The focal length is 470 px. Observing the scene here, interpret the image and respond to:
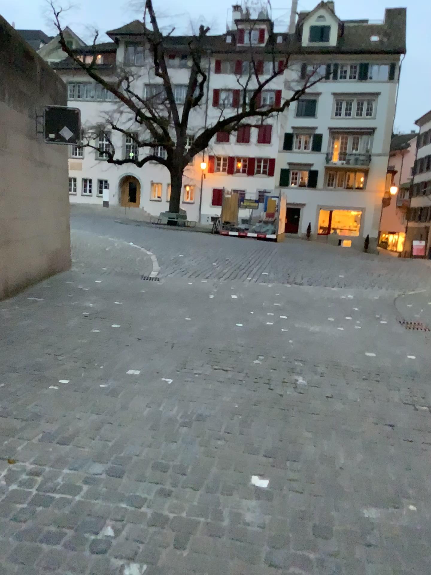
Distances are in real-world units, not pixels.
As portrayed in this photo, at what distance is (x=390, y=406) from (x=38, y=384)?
2.71 metres

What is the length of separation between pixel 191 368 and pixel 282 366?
0.92m

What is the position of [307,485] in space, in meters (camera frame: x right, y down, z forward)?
(0.49, 1.06, 2.47)

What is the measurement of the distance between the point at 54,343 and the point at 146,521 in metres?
2.69

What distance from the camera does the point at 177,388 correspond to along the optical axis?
365 centimetres

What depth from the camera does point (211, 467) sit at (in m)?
2.54

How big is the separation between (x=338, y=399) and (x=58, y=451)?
2.21m

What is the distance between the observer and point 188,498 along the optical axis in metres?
2.25

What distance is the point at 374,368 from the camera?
4.71 metres

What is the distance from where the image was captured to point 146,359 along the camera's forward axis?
425 cm

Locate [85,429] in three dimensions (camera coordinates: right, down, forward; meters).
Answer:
(-0.77, 0.88, 2.81)

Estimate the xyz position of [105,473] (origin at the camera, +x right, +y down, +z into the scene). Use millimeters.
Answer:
(-543, 959, 2359)

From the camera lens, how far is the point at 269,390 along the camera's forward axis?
150 inches

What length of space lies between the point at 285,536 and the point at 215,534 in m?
0.30

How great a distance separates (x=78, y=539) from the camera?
6.20 feet

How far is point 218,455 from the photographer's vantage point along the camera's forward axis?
2.67m

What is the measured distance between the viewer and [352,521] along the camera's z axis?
7.26 ft
